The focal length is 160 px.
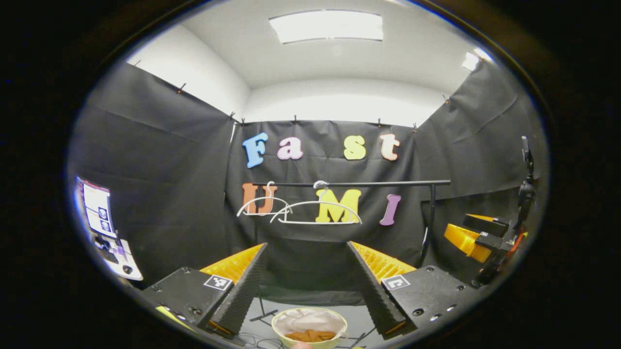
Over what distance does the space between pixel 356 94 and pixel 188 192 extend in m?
2.27

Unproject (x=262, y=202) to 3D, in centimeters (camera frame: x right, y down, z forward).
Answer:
(-37.8, 23.3, 118.7)

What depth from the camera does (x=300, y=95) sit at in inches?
75.69

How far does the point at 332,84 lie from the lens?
1.89 m

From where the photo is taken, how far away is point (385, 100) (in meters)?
1.59

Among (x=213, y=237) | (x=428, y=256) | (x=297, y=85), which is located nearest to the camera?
(x=428, y=256)

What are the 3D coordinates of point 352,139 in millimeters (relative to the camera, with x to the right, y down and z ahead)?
(338, -338, 1151)

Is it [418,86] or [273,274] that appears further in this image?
[418,86]

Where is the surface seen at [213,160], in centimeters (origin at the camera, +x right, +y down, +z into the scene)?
(-83.5, -16.5, 116.4)

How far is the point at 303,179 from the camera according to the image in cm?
118.0

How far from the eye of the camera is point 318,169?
1164mm

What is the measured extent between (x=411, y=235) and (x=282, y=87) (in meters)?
2.65

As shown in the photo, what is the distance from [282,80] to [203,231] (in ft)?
8.41

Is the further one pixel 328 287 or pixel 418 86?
pixel 418 86

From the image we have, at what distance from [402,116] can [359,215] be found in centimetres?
140.7

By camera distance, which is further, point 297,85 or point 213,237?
point 297,85

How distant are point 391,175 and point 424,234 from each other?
603 mm

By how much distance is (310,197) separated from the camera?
112.8 centimetres

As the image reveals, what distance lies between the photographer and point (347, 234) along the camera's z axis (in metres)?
1.01

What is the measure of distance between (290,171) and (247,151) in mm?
499

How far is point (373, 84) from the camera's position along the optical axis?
67.78 inches

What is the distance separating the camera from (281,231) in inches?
42.82

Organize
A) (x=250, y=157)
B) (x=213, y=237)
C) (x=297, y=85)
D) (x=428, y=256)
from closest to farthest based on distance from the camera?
(x=428, y=256) < (x=213, y=237) < (x=250, y=157) < (x=297, y=85)
